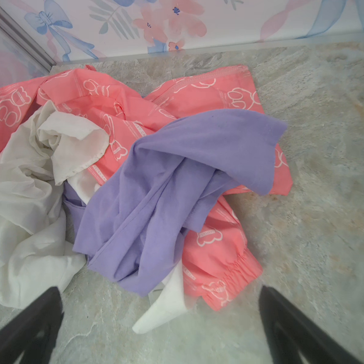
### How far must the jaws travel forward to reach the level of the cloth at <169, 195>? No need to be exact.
13cm

